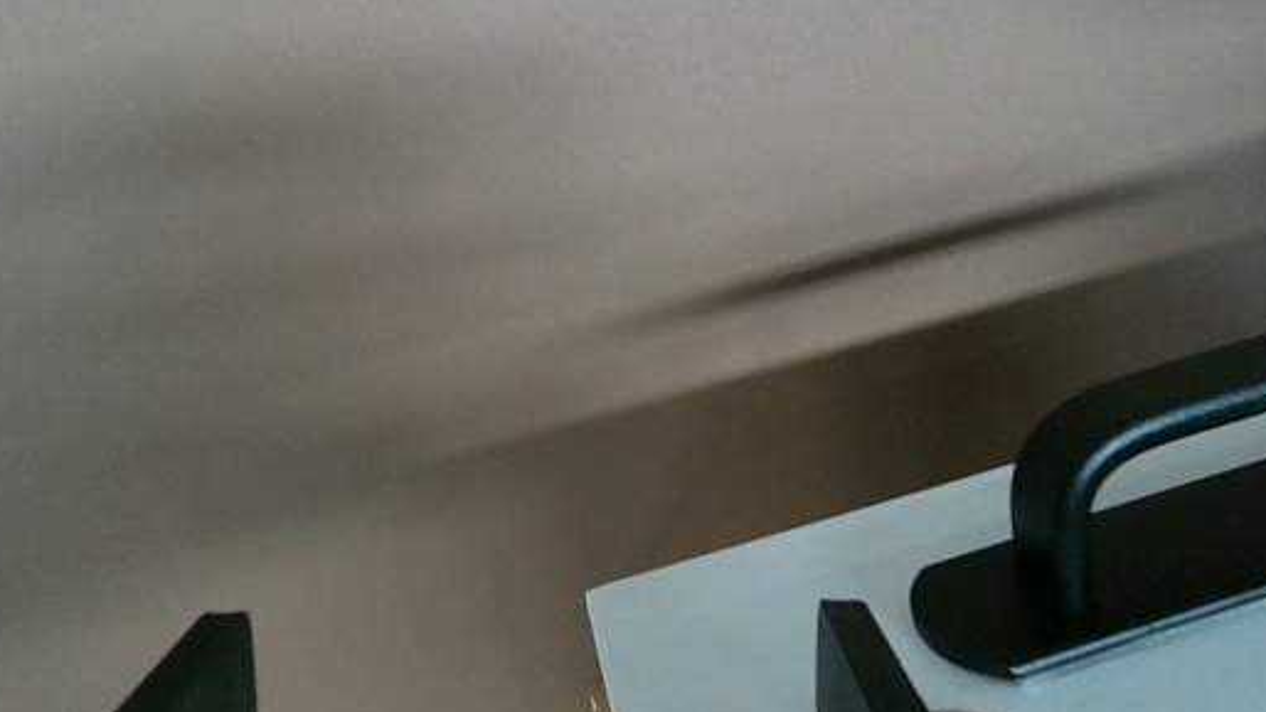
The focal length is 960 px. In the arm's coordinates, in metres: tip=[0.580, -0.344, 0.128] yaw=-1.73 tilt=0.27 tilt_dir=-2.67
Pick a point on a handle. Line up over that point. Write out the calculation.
Handle: pixel (1112, 424)
Going straight down, the gripper lands at: (494, 339)
Gap right in the image ≈ 0.102 m
Gap up in the image ≈ 0.029 m, ignoring height (the point only appears below the landing spot because of the viewpoint)
Image right, in the arm's axes = (cos(yaw), sin(yaw)) = (cos(-1.73), sin(-1.73)) = (-0.159, -0.987)
Image up, in the arm's axes = (-sin(yaw), cos(yaw)) = (0.987, -0.159)
Move = gap right * image right + gap up * image up = 0.102 * (-0.159, -0.987) + 0.029 * (0.987, -0.159) = (0.012, -0.105) m
Target = tip + move = (0.580, -0.344) + (0.012, -0.105) = (0.592, -0.449) m
Distance to move = sqrt(0.012^2 + (-0.105)^2) = 0.106 m
Lined up before the move (within 0.02 m)? 0.106 >= 0.02, so no
